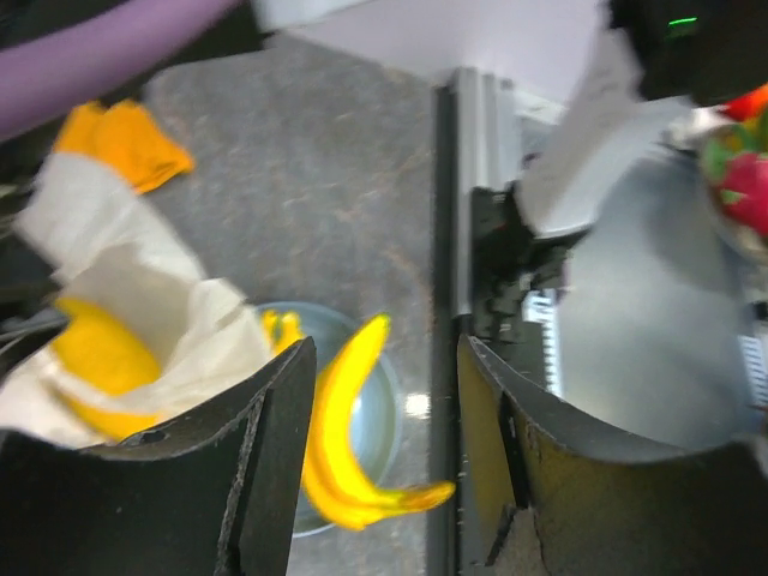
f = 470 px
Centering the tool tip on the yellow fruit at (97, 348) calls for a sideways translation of eight inches to the left.
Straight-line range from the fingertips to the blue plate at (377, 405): twelve inches.
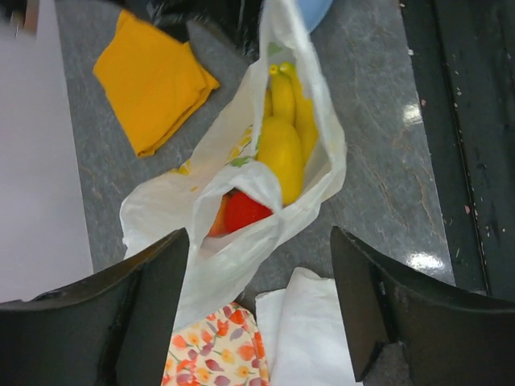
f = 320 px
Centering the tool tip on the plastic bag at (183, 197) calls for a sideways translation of four inches to the left.
